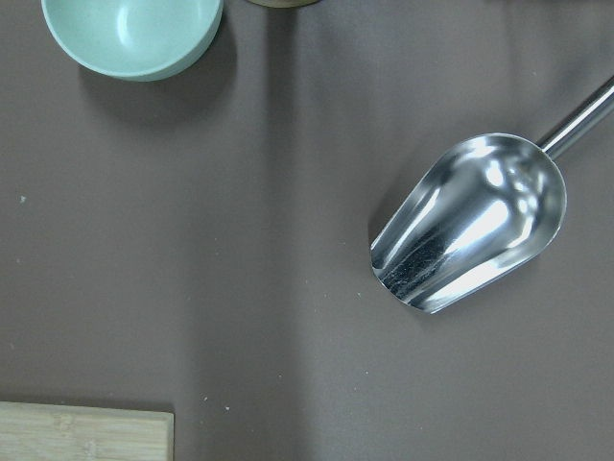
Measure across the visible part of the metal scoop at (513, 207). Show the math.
Physical size ≈ 9.4 cm
Opposite edges: (472, 138), (539, 251)
Size in the image = sqrt((539 - 472)^2 + (251 - 138)^2) = 131 px
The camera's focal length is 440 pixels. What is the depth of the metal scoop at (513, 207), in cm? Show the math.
Distance = focal length * physical size / size in the image = 440 * 9.4 / 131 = 31.6 cm
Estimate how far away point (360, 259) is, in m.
0.360
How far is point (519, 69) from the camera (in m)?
0.355
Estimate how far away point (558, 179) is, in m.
0.305
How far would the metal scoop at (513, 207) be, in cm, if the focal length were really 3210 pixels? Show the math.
Distance = focal length * physical size / size in the image = 3210 * 9.4 / 131 = 230.3 cm
